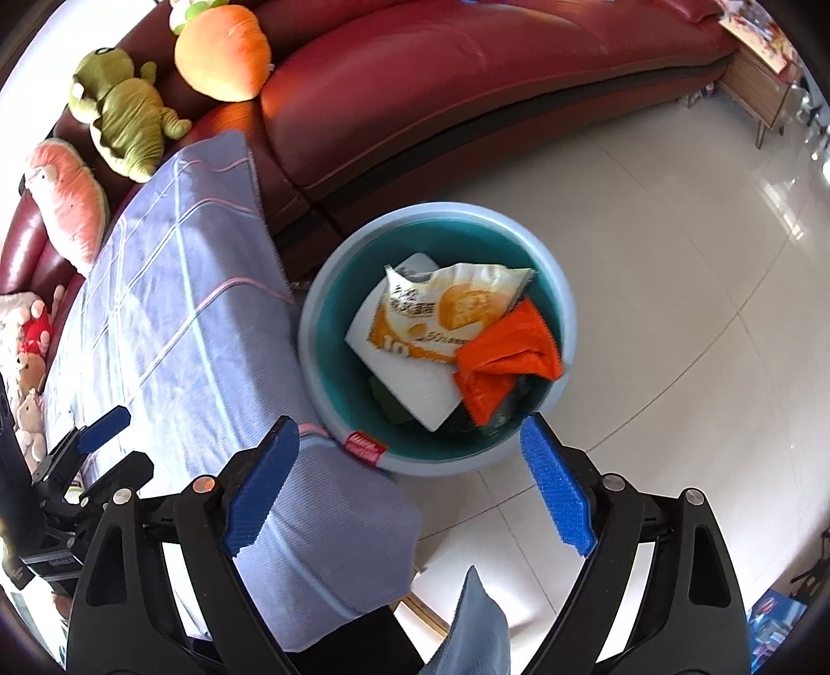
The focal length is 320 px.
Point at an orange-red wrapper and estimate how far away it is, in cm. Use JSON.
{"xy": [506, 364], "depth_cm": 22.9}
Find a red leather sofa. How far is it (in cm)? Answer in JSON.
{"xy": [467, 78], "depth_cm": 40.4}
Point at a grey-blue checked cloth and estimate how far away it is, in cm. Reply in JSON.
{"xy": [171, 312], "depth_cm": 26.1}
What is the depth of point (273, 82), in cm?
52.7
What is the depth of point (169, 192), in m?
0.355
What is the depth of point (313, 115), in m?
0.426
